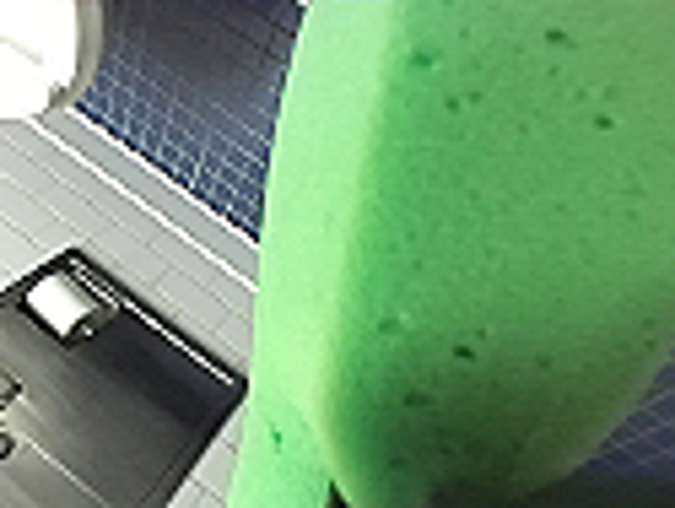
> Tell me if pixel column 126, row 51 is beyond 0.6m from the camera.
Yes.
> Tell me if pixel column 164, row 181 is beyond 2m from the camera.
No.
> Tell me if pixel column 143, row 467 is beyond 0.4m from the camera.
Yes.
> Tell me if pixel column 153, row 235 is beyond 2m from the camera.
No.
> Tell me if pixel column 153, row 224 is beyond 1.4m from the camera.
No.
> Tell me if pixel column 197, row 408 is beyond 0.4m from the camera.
Yes.
